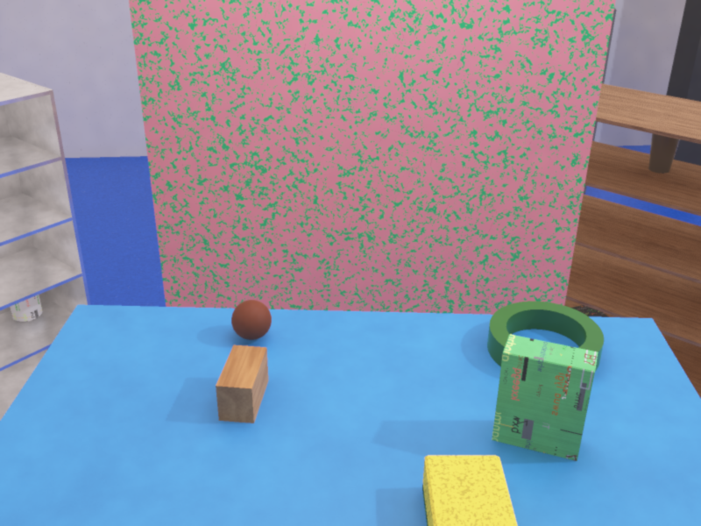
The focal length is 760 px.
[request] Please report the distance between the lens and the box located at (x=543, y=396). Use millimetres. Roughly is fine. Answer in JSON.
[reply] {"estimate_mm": 592}
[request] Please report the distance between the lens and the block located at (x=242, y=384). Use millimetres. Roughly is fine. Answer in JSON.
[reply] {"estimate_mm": 633}
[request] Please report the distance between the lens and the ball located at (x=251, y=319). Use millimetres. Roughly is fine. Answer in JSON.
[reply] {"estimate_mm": 733}
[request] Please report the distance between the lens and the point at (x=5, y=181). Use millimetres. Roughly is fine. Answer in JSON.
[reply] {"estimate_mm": 1905}
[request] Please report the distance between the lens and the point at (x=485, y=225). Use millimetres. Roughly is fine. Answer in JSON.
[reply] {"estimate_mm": 1135}
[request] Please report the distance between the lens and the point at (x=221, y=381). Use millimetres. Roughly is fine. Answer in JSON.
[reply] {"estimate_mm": 636}
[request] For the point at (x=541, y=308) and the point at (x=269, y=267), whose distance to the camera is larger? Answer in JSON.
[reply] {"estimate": "point at (x=269, y=267)"}
